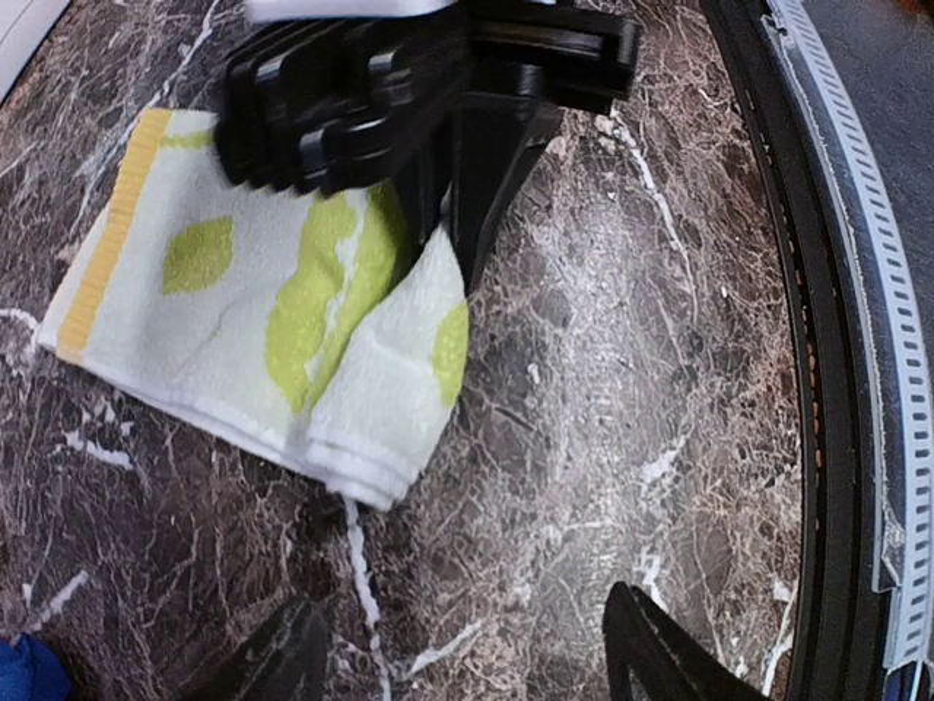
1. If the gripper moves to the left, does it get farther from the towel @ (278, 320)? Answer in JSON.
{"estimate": false}
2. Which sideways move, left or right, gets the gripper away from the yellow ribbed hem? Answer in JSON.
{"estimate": "right"}
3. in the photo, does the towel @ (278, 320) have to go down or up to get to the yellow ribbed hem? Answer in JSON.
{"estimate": "up"}
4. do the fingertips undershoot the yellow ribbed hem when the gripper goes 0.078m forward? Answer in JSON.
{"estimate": true}
